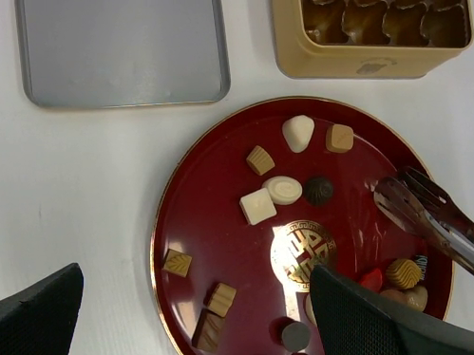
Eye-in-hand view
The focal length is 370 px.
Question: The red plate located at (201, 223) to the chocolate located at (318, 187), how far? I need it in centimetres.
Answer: It comes to 11.9 centimetres.

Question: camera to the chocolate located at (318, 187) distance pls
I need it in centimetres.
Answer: About 36.0 centimetres from the camera.

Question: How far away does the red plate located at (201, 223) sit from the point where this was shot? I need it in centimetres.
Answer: It's about 34.5 centimetres away.

